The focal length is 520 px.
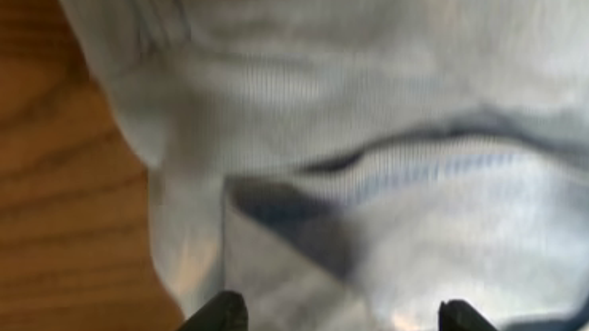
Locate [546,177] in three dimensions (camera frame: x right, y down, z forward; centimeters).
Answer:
(6.4, 0.3, 12.7)

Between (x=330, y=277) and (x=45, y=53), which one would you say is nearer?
(x=45, y=53)

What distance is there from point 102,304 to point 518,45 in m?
0.125

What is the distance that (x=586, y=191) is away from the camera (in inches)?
5.09

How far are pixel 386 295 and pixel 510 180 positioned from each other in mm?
47

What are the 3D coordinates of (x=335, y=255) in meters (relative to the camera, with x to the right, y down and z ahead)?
(0.011, 0.023, 0.136)

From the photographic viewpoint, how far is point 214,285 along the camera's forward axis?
0.135m

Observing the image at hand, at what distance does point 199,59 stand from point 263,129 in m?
0.020

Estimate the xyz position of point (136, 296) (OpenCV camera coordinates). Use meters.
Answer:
(-0.042, 0.035, 0.147)

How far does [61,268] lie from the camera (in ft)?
0.459

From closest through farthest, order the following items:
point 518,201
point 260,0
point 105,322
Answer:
1. point 260,0
2. point 518,201
3. point 105,322

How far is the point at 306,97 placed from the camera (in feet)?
0.366

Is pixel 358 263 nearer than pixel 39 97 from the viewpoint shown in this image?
No

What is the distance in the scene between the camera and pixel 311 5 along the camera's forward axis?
10.1 centimetres

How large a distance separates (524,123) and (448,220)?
32 millimetres

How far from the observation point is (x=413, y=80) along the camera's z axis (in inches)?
4.31

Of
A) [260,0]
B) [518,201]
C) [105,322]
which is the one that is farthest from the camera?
[105,322]

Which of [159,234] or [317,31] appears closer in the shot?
[317,31]

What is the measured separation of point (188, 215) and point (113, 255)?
0.085 ft

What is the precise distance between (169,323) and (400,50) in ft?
0.332

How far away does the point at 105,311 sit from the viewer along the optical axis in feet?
0.491

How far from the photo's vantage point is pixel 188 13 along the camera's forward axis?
10.2cm

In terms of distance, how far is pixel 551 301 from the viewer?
148 mm
